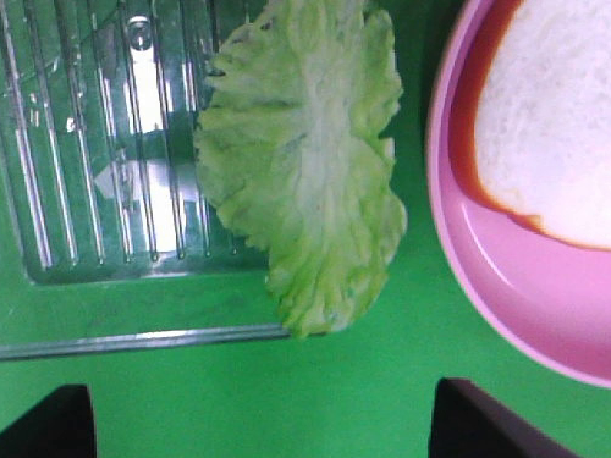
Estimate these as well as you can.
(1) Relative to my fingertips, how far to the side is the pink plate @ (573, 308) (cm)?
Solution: 13.3 centimetres to the right.
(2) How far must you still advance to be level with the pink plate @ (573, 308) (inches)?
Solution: Close to 5.1 inches.
